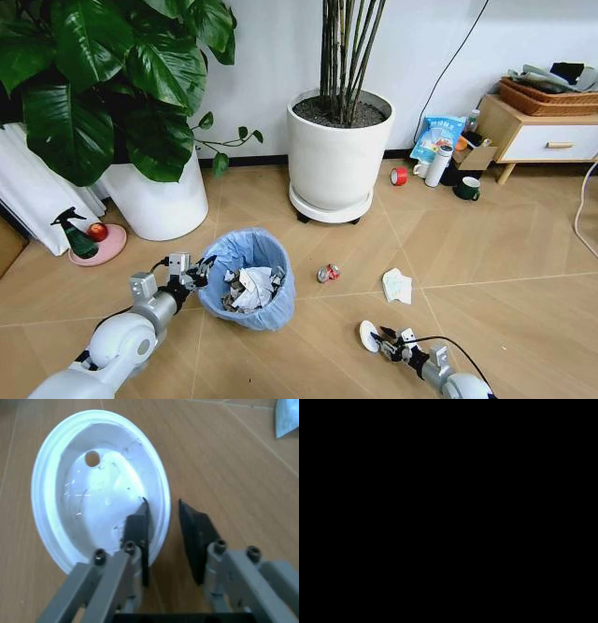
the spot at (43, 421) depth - 242 mm.
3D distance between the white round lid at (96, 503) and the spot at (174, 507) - 73 mm.
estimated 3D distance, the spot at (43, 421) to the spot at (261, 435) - 306 mm.
